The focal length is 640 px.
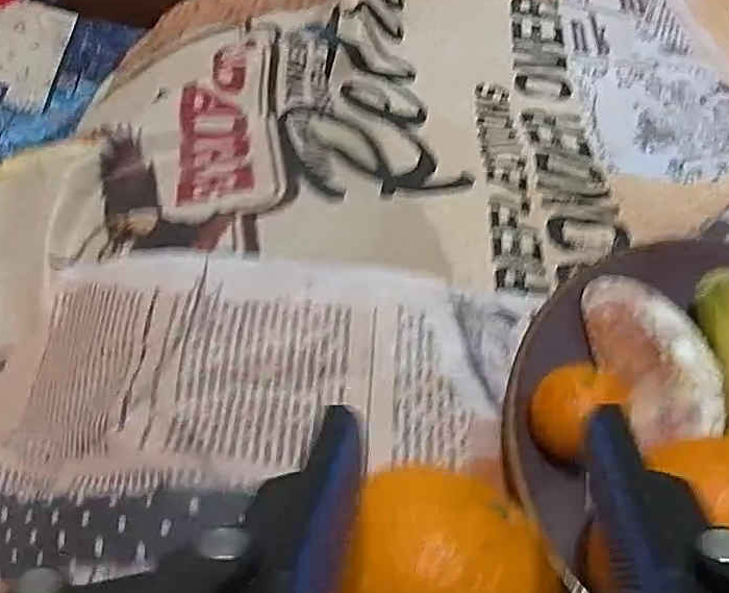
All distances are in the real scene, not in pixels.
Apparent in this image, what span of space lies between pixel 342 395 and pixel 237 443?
0.042 m

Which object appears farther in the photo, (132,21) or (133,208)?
(132,21)

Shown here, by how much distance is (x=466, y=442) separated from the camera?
0.216 meters

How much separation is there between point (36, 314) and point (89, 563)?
0.132 metres

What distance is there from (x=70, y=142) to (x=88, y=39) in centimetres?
57.4

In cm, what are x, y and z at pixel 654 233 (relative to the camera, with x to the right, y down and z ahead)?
(14.1, -3.0, 28.9)

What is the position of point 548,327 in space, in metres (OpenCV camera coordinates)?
(0.070, 0.012, 0.238)

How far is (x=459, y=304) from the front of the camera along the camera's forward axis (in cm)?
25.2

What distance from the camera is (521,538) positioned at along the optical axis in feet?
0.498

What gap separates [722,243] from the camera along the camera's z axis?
0.847ft

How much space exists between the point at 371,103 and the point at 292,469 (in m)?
0.256

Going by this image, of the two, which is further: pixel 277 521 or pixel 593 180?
pixel 593 180

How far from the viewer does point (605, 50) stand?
1.472 ft

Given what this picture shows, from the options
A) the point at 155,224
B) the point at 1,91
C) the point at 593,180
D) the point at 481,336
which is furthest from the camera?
the point at 1,91

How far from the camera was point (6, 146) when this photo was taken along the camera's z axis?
25.67 inches

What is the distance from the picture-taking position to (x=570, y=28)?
0.457 meters

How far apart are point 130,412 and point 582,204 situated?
9.14 inches

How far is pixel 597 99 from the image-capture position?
40.8 cm

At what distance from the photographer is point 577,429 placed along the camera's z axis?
0.195 meters

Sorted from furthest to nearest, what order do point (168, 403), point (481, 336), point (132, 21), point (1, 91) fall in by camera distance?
point (132, 21)
point (1, 91)
point (481, 336)
point (168, 403)

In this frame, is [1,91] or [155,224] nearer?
[155,224]

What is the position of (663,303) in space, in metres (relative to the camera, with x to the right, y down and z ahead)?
(0.115, 0.004, 0.229)

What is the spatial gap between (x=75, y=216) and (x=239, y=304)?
0.113 m
